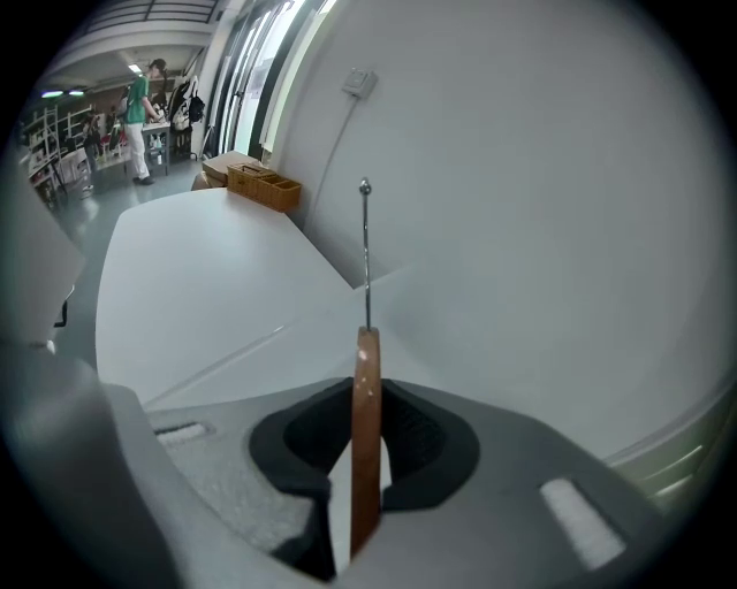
Please report how much more distance separates the camera from the point at (225, 214) than from the point at (217, 252). Answer in centimeters. -> 9.1 centimetres
From this vantage point, how far off is the point at (479, 163), in centimeters? -> 30.4 centimetres
How far from the camera would you say the point at (339, 311) is, in centimeters? -> 43.9 centimetres
Say the depth of the point at (413, 166). Answer in centimeters. -> 38.8 centimetres
How far back from the lens is the point at (252, 269), in centimeters? -> 39.7 centimetres
What's the camera's distance to the point at (240, 174), in centimeters? -> 49.6 centimetres
